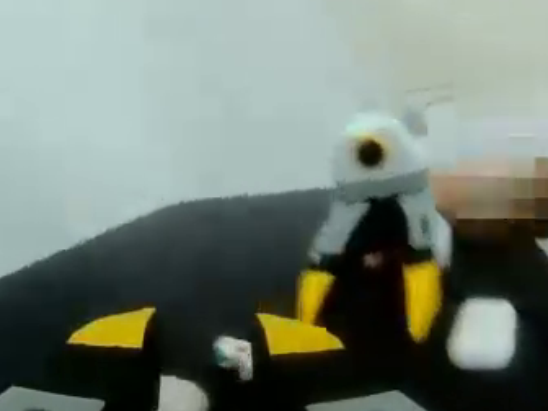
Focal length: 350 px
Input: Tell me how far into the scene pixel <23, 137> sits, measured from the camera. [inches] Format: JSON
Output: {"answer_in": 17.7}
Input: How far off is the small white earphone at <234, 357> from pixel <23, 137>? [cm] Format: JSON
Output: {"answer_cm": 49.4}
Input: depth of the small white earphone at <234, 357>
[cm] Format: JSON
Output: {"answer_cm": 21.6}
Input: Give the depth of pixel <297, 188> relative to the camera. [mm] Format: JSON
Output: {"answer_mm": 796}
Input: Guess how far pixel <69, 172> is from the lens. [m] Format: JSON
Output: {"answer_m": 0.547}
